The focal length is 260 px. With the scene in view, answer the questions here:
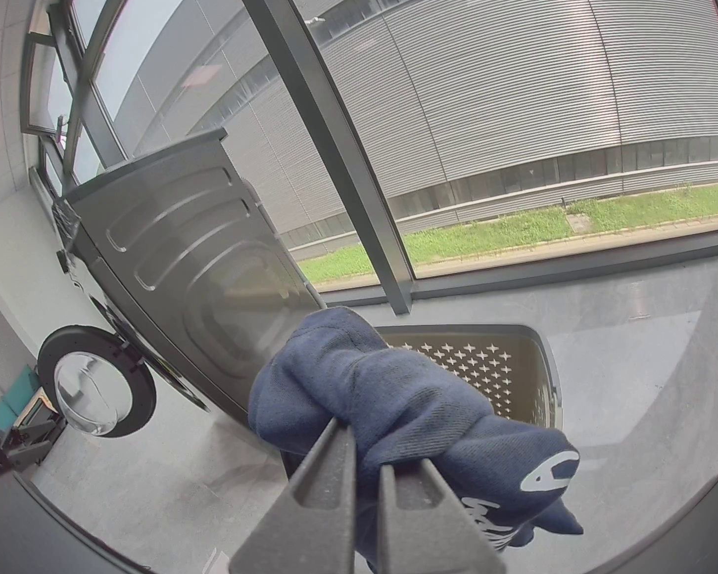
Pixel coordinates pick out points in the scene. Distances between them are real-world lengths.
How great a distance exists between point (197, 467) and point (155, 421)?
593 millimetres

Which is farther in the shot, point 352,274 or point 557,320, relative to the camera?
point 352,274

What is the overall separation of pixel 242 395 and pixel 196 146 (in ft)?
1.784

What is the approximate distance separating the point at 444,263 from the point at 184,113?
1.375m

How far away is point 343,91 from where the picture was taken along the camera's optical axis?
2.281 feet

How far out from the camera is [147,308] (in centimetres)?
36.4

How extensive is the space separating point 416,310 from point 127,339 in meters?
1.017

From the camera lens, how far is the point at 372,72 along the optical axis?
63.2 centimetres

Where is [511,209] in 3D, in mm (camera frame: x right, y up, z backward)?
(524, 263, -778)

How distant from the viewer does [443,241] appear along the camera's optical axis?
0.944 metres

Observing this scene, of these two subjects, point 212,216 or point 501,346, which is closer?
point 501,346

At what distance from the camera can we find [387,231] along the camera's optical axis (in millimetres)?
894

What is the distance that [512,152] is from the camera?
0.659 metres

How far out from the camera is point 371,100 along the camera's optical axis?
693 mm

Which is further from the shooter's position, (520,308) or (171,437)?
(171,437)

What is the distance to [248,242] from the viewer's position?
0.559 m

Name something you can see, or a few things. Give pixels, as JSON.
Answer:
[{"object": "blue hoodie", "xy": [399, 409]}]

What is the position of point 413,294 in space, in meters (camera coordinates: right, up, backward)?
(0.222, -0.031, -1.037)
